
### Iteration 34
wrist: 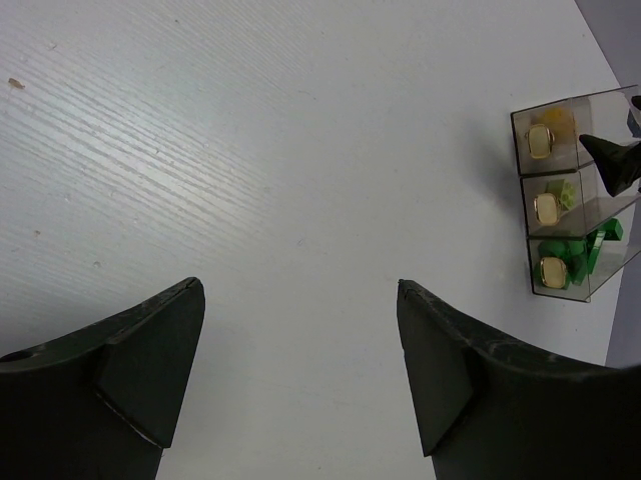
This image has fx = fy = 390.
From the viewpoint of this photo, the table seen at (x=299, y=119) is 305 mm away.
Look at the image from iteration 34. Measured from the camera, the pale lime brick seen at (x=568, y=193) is 444 mm away.

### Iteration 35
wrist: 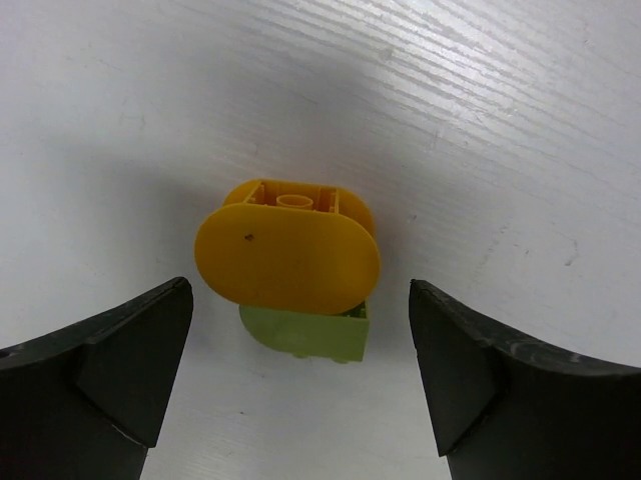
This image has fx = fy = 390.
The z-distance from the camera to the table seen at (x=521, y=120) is 139 mm.

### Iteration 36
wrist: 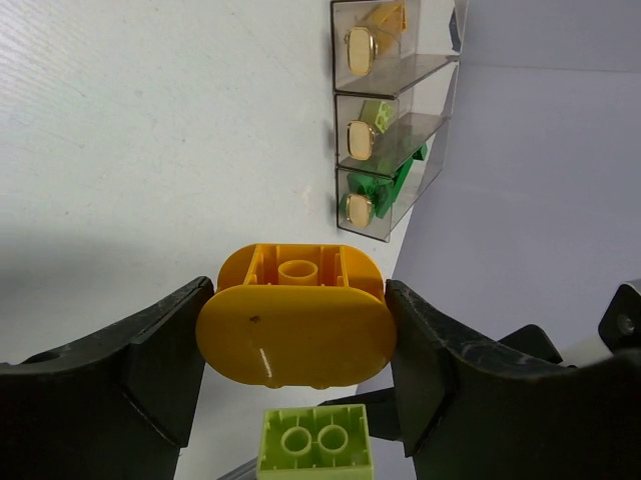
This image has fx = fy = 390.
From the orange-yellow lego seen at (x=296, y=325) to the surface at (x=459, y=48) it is 763 mm.
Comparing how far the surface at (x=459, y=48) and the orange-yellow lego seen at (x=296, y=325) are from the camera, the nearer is the orange-yellow lego seen at (x=296, y=325).
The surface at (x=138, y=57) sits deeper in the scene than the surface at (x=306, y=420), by 31 mm.
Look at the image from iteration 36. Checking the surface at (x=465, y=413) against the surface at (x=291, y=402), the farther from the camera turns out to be the surface at (x=291, y=402).
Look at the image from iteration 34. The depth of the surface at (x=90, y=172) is 227 mm.
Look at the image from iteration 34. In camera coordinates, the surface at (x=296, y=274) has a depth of 308 mm.
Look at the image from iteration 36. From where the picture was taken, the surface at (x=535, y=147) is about 706 mm away.
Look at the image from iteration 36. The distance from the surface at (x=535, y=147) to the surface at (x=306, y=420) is 713 mm.
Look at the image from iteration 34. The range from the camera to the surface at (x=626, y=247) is 590 mm.
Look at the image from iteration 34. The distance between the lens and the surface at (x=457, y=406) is 86 mm.
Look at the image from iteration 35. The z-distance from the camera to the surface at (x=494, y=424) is 79 mm.
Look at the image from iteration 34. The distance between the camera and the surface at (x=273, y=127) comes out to 293 mm.
